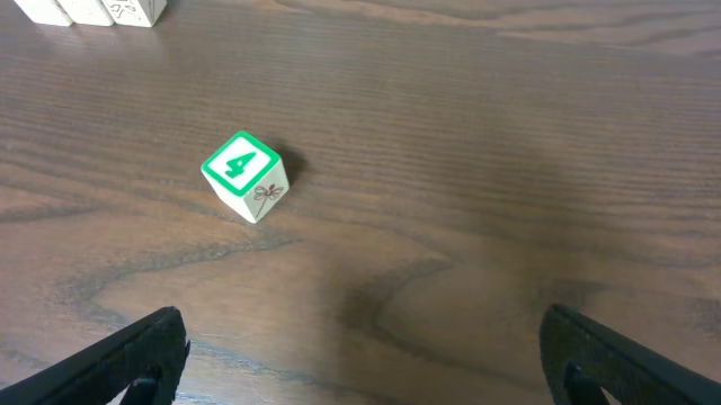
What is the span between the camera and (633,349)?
0.069 meters

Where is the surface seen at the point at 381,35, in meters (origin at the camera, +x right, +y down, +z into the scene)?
(0.018, -0.120, 0.264)

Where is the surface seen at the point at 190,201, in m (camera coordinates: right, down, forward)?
(-0.092, 0.001, 0.203)

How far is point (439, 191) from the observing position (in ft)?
0.679

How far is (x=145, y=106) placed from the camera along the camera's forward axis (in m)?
0.232

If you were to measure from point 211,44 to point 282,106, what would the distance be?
79mm

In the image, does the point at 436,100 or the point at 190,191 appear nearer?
the point at 190,191

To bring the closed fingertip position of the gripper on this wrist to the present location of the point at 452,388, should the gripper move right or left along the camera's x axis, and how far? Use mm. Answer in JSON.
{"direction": "right", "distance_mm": 43}

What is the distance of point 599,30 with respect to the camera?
27.0 cm

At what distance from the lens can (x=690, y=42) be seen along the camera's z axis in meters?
0.265

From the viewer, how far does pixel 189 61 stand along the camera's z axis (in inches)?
9.87

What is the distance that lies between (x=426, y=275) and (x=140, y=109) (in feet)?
0.667

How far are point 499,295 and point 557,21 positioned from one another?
22.0 centimetres

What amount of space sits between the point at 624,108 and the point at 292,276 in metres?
0.235

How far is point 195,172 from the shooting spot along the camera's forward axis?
0.211 m

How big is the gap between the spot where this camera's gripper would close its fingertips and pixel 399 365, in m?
0.085

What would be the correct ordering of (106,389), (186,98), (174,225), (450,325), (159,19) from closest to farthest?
(106,389) → (450,325) → (174,225) → (186,98) → (159,19)

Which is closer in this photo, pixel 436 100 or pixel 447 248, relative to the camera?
pixel 447 248

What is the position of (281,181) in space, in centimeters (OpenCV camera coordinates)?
(-4.0, -1.0, 19.4)

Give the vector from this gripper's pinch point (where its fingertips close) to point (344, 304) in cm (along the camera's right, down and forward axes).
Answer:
(-0.6, 1.6, 8.4)

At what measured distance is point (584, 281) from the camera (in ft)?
0.606

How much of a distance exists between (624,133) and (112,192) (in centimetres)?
30.9

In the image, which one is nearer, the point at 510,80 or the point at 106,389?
the point at 106,389

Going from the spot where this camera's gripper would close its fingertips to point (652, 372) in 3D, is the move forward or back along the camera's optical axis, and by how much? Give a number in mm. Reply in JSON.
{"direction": "back", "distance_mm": 33}

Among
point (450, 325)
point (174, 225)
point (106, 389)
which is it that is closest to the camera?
point (106, 389)

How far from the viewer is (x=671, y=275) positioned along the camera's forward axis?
0.613ft
